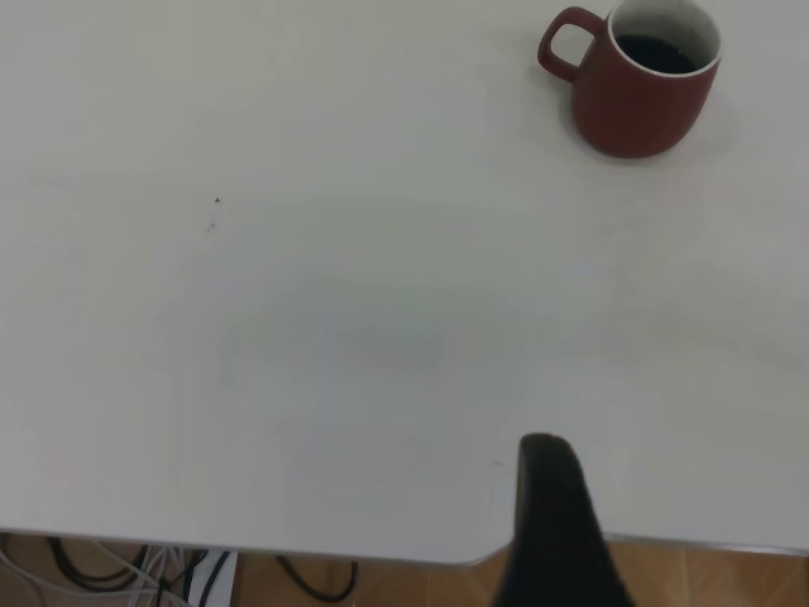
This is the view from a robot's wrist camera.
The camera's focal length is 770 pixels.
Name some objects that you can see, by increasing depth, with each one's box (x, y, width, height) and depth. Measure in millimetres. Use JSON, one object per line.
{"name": "dark red mug", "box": [537, 0, 185, 158], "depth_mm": 539}
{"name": "black cable", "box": [47, 537, 101, 56], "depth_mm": 1207}
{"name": "white cable", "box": [168, 548, 18, 27], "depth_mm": 1213}

